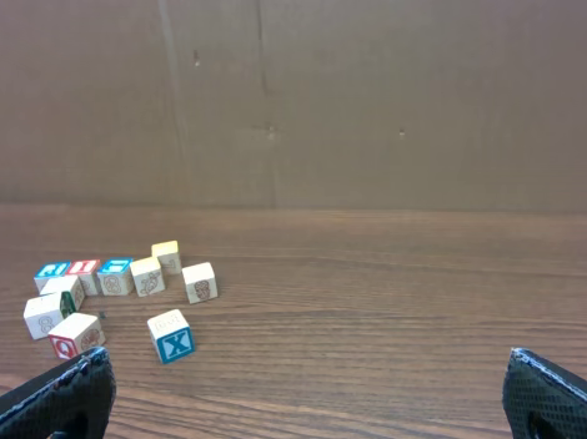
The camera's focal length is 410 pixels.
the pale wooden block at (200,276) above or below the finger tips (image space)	above
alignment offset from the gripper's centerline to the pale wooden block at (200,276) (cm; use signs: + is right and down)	(-11.4, 15.9)
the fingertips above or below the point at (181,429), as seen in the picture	above
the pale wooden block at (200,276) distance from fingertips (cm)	35.3
